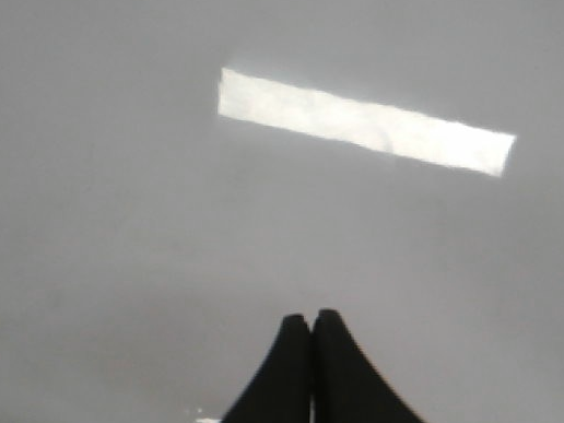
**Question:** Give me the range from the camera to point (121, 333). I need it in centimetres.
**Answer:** 19.3 cm

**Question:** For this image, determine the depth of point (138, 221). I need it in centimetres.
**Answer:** 20.1 cm

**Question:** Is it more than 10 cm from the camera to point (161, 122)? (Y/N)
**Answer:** Y

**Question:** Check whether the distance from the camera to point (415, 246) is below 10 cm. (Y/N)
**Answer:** N

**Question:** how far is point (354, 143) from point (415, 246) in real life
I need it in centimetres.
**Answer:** 4.8 cm

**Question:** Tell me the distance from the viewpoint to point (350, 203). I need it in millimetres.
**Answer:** 208 mm

